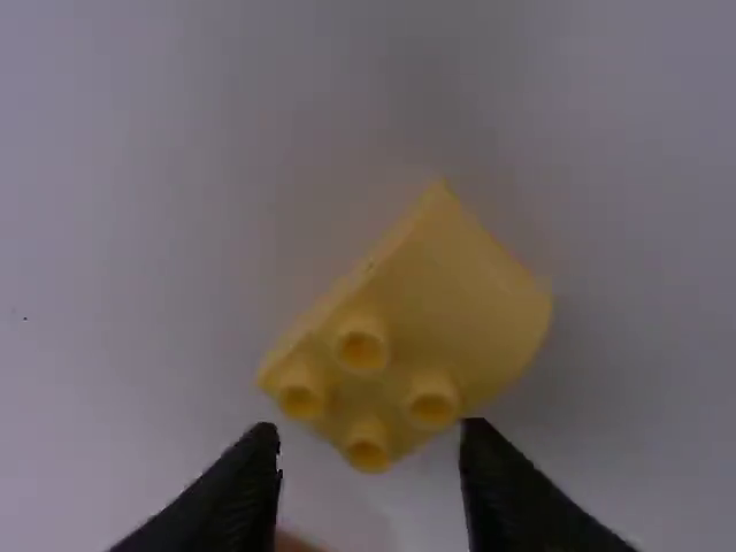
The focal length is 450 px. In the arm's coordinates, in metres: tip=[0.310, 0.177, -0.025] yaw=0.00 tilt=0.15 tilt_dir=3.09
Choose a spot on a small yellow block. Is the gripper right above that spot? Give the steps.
Small yellow block: pixel (438, 319)
Going straight down, the gripper lands at: (372, 446)
Error right in the image ≈ 0.012 m
Error up in the image ≈ 0.035 m
Image right, in the arm's axes = (cos(yaw), sin(yaw)) = (cos(0.00), sin(0.00)) = (1.000, 0.000)
Image up, in the arm's axes = (-sin(yaw), cos(yaw)) = (0.000, 1.000)
Move = error right × image right + error up × image up = 0.012 × (1.000, 0.000) + 0.035 × (0.000, 1.000) = (0.012, 0.035) m
Target = tip + move = (0.310, 0.177) + (0.012, 0.035) = (0.322, 0.212) m
Length of the move = √(0.012² + 0.035²) = 0.037 m
Lined up (within 0.02 m)? 0.037 ≥ 0.02, so no
